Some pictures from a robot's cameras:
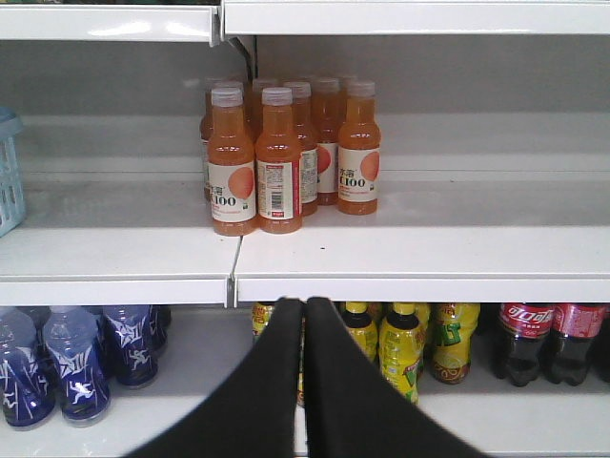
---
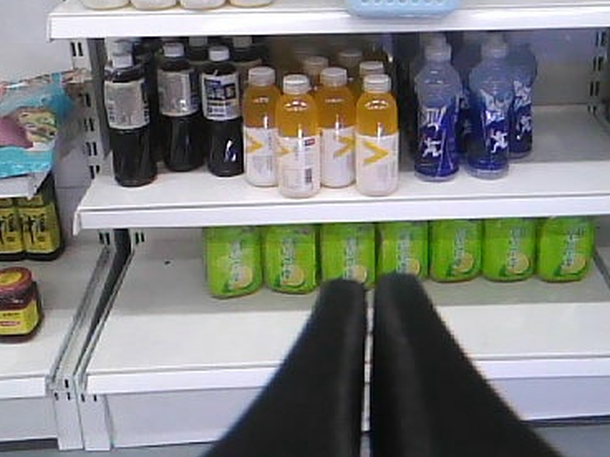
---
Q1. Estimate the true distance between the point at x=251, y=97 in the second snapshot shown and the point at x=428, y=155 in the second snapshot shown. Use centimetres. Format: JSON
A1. {"result_cm": 29.2}

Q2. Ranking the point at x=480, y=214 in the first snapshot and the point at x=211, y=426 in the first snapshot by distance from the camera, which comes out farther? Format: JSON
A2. {"result": "point at x=480, y=214 in the first snapshot"}

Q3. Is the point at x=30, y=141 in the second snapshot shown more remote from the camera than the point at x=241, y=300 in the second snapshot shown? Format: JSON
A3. {"result": false}

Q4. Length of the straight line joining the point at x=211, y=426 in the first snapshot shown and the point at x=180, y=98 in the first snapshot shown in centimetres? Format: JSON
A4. {"result_cm": 82.0}

